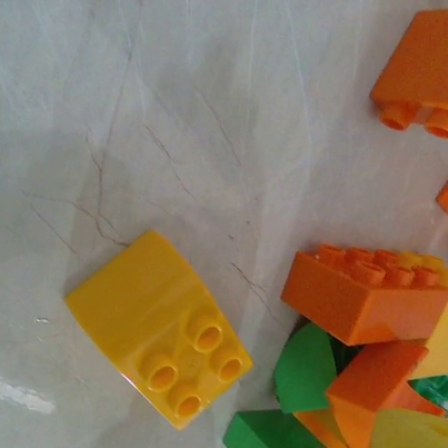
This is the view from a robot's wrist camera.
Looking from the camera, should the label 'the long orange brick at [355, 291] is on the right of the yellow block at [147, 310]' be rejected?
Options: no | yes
no
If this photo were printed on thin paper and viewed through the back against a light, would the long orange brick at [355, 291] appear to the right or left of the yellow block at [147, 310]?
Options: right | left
left
